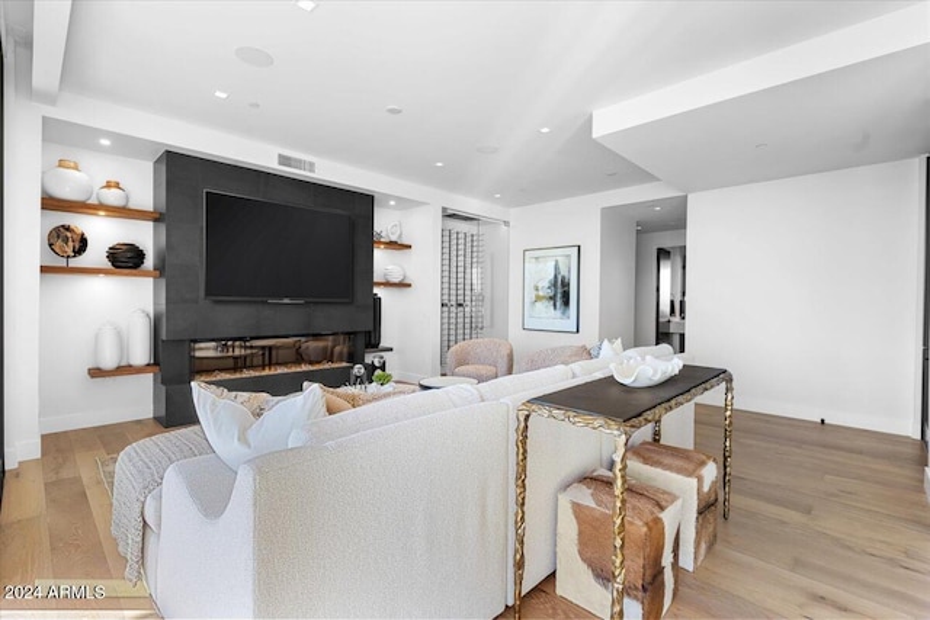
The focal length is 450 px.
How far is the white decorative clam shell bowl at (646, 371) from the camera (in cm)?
196.1
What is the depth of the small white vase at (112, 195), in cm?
401.6
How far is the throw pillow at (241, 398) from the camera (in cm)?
181.2
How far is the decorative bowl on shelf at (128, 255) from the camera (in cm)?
404.3
